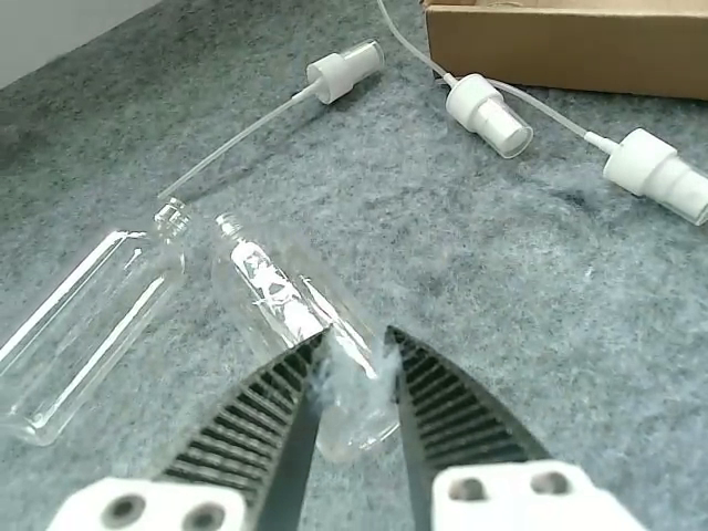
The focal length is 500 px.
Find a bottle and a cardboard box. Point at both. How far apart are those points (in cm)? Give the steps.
Bottle: pixel (281, 295), depth ≈ 18.3 cm
Cardboard box: pixel (631, 47), depth ≈ 21.9 cm
Offset across the image ≈ 18.3 cm
Depth offset = 21.9 - 18.3 = 3.6 cm
Straight-line distance = √(offset across the image² + depth offset²) = √(18.3² + 3.6²) = 18.7 cm
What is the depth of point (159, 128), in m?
0.31
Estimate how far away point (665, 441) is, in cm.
16.1
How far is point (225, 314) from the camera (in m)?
0.22
